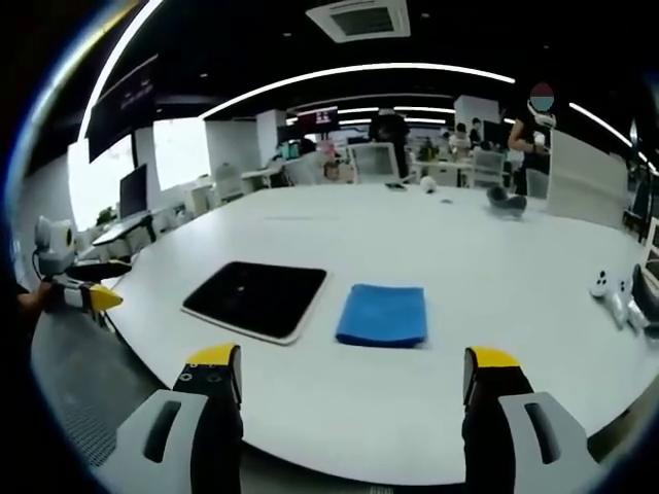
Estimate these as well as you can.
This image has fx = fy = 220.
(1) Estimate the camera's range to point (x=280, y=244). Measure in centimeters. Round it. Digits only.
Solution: 50
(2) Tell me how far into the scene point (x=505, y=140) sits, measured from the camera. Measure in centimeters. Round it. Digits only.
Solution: 276
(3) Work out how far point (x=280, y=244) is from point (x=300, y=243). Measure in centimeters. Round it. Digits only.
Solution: 5
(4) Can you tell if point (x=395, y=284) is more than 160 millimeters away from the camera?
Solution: Yes.
